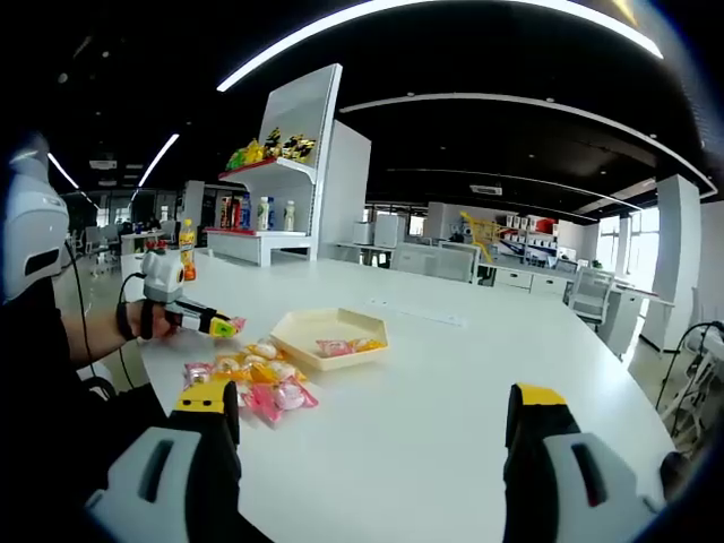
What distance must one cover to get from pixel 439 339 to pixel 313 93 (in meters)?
1.588

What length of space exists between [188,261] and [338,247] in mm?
2590

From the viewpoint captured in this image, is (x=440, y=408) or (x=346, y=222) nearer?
(x=440, y=408)

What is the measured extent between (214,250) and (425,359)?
4.821 feet

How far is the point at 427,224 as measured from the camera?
270.50 inches

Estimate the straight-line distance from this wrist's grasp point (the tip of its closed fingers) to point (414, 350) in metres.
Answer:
0.321

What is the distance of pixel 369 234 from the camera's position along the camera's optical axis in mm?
2968

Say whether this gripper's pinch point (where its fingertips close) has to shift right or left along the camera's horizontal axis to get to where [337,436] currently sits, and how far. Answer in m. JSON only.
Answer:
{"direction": "left", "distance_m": 0.049}

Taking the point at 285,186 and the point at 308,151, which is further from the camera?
the point at 285,186

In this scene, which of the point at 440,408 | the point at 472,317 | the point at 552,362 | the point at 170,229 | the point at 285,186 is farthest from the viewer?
the point at 170,229

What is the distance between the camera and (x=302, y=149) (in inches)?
46.65

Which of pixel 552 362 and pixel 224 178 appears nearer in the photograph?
pixel 552 362

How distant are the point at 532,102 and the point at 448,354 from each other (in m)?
2.932

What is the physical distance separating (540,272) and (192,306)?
9.108 ft

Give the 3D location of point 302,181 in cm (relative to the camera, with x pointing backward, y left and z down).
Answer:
(-126.6, 40.5, -52.2)

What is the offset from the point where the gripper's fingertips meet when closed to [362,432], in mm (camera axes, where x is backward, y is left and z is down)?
(-90, 23, 121)

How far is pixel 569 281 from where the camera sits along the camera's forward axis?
186.8cm

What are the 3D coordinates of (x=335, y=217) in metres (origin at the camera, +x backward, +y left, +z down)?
(-3.152, 0.507, -0.736)

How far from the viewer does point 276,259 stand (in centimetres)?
129.6

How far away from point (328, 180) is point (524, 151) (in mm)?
3268

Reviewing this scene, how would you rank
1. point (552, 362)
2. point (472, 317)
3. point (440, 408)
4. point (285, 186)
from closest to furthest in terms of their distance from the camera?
point (440, 408), point (552, 362), point (472, 317), point (285, 186)

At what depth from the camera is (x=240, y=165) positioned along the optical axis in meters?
1.184

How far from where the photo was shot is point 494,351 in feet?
1.386

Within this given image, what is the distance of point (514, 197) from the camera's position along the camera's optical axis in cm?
575.7

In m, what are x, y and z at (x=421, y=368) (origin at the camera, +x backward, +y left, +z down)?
(-0.363, -0.080, 0.158)

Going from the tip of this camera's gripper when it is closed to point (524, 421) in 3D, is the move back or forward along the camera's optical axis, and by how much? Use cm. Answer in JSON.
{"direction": "back", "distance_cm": 6.4}

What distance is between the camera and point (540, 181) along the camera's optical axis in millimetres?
3920
